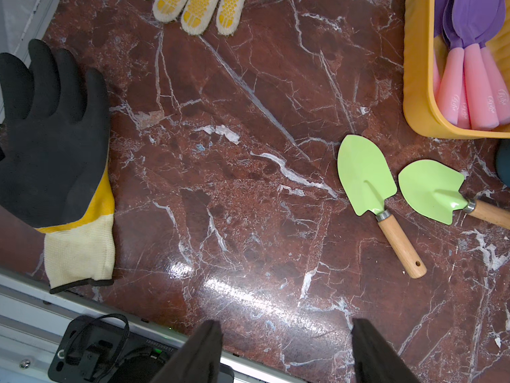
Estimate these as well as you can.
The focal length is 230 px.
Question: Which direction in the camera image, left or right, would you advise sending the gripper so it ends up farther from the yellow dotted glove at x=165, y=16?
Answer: right

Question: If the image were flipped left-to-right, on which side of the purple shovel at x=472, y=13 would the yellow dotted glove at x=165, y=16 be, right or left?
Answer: right

